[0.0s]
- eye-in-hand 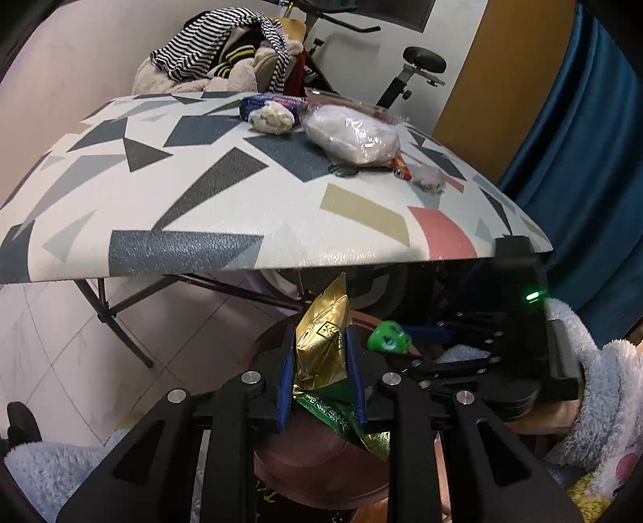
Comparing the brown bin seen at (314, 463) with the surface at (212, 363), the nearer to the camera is the brown bin seen at (314, 463).
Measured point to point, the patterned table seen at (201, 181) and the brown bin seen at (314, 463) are 50.0 cm apart.
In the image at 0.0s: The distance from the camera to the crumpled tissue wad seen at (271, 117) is 27.4 cm.
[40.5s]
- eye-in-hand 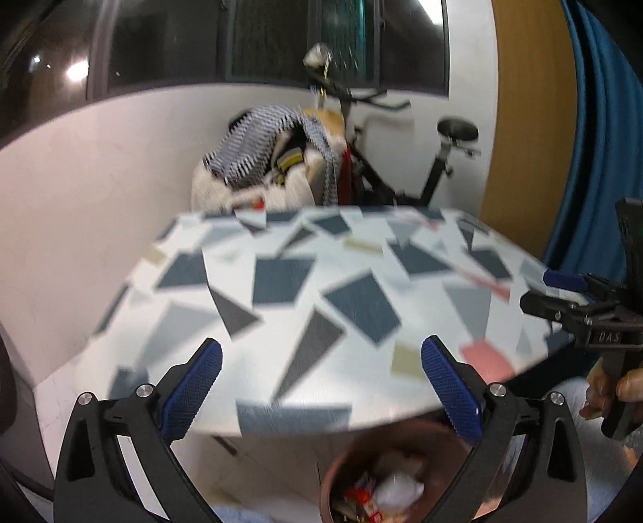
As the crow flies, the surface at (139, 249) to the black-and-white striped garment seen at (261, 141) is 73.0 cm.
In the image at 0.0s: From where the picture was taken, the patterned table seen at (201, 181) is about 19.7 cm away.
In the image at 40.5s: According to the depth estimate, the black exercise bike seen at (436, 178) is 103.9 cm from the camera.
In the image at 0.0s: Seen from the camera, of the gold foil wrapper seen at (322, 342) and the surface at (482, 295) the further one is the surface at (482, 295).
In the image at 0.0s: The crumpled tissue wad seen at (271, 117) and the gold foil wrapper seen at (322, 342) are 28.6 cm apart.
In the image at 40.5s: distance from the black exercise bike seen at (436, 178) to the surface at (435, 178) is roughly 0.7 cm
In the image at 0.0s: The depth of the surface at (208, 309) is 64.1 cm.
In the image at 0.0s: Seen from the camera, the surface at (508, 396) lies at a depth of 9.6 cm.
